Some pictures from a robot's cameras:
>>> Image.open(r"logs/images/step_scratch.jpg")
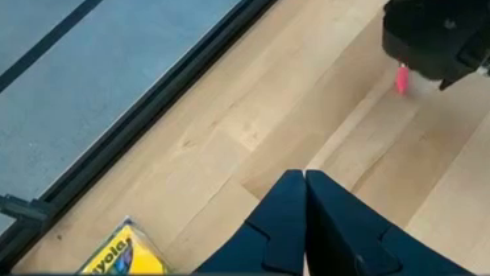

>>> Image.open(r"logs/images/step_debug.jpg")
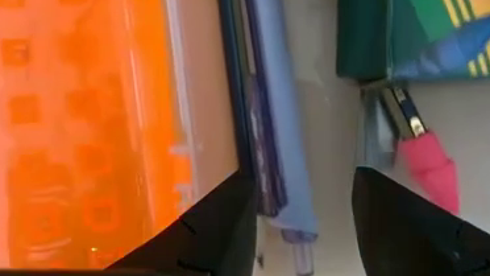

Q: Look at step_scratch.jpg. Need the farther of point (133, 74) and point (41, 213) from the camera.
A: point (133, 74)
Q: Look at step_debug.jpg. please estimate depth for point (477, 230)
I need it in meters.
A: 0.071
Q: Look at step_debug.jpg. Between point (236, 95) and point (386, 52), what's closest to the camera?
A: point (386, 52)
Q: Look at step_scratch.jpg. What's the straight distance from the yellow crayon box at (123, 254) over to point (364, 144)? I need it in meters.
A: 0.220
